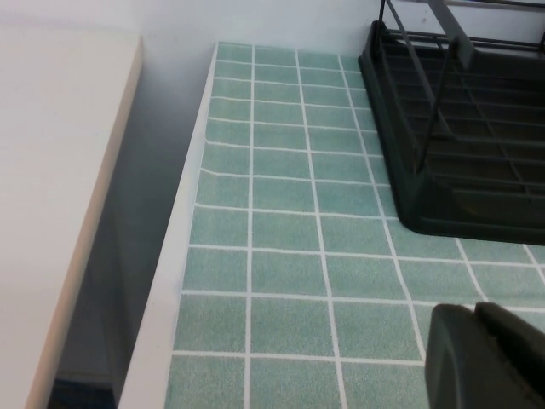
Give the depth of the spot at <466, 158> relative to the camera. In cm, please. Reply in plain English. The depth is 43.9cm.
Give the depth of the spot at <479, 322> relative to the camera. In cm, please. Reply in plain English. The depth is 10.3cm.
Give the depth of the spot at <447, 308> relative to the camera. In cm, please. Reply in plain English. The depth is 11.0cm.
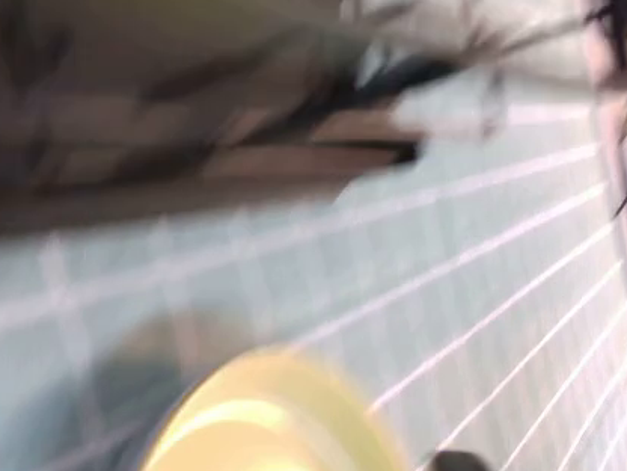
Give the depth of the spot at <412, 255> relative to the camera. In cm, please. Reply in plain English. The depth is 48.2cm.
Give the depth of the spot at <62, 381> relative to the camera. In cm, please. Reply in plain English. The depth is 23.5cm.
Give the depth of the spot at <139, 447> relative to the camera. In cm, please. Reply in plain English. The depth is 24.3cm.
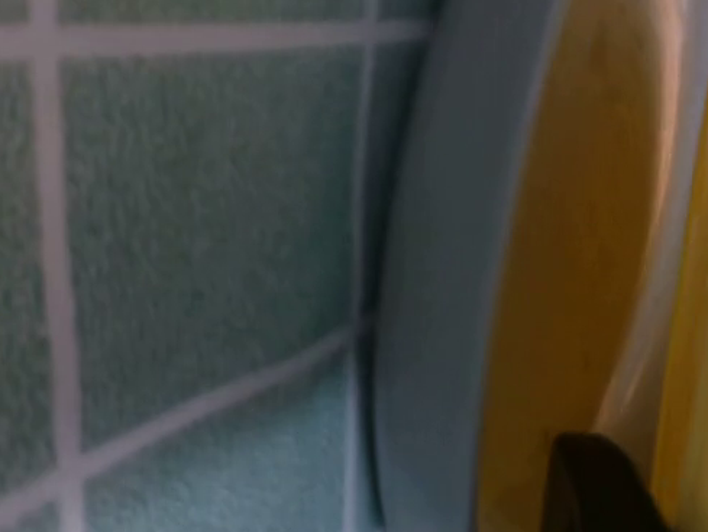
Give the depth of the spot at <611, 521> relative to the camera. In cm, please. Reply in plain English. The depth is 9.1cm.
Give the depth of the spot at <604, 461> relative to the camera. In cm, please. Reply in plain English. The depth is 10.5cm.
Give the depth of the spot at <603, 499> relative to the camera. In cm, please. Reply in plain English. The depth is 9.6cm.
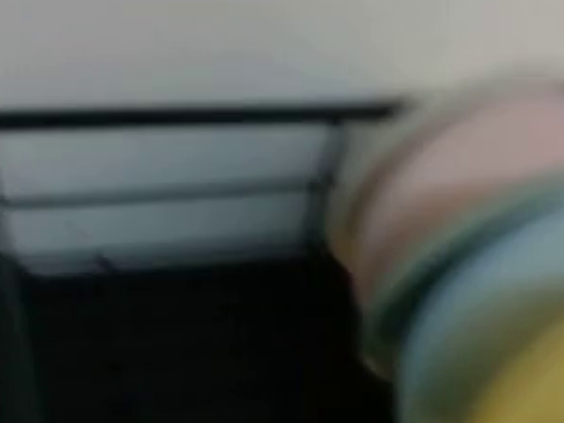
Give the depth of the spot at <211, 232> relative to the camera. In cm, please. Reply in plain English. The depth is 66.1cm.
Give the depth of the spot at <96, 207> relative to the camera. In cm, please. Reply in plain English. The depth is 62.1cm.
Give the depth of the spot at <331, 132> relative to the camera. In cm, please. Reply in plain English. The depth is 63.5cm.
